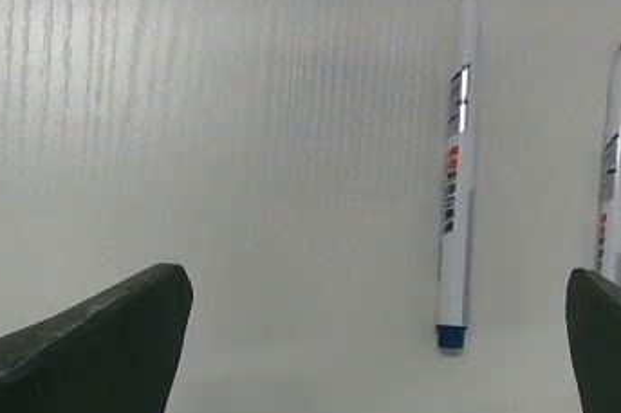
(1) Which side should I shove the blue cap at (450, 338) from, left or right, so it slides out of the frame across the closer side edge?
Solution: Left
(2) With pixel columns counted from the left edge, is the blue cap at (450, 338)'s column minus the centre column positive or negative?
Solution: Positive
